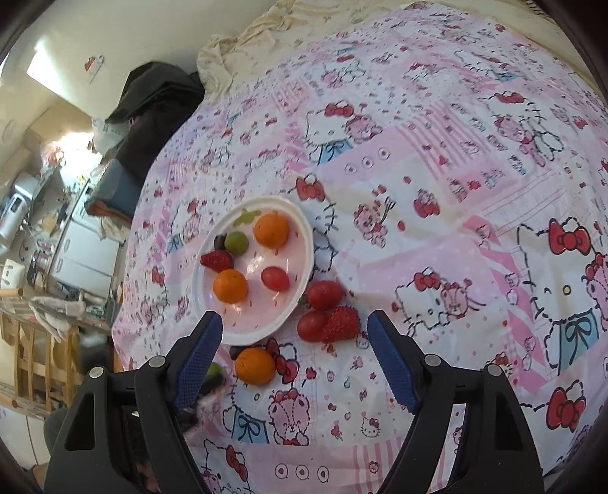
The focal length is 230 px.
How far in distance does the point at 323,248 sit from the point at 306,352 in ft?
0.371

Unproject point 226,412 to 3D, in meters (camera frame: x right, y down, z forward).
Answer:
(-0.077, 0.181, 0.213)

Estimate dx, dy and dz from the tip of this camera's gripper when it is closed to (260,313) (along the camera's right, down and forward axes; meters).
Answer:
(-0.043, 0.037, 0.147)

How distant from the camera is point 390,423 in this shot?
0.137m

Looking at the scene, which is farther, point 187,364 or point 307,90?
point 307,90

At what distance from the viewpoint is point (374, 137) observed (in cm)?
25.7

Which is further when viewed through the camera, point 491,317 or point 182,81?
point 182,81

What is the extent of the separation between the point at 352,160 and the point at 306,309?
181mm

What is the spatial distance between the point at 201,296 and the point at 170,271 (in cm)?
11.7

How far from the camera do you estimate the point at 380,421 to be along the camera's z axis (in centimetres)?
14.2

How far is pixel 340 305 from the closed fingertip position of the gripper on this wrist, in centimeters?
9.8

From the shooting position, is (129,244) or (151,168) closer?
(129,244)

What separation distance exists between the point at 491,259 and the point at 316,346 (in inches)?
7.23

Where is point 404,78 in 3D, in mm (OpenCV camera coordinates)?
(176, -278, 266)

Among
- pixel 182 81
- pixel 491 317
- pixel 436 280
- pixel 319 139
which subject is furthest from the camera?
pixel 182 81

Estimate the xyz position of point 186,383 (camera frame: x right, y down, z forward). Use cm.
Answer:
(-3.8, 4.6, 6.7)

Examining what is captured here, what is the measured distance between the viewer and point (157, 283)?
38.4 centimetres

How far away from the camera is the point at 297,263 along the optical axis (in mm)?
273

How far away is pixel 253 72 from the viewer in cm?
73.4

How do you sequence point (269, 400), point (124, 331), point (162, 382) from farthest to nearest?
point (124, 331)
point (269, 400)
point (162, 382)

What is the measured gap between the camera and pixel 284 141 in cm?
36.1

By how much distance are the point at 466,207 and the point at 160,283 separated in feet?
1.535

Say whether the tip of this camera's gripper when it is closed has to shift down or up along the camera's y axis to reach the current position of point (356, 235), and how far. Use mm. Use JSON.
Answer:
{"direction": "up", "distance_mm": 55}

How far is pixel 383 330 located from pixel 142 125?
40.63 inches

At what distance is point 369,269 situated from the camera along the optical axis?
0.214 m

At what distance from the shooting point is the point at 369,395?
162 millimetres

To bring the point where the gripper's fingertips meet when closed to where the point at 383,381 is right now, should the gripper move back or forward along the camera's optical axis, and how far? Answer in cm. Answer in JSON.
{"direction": "forward", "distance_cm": 3.3}
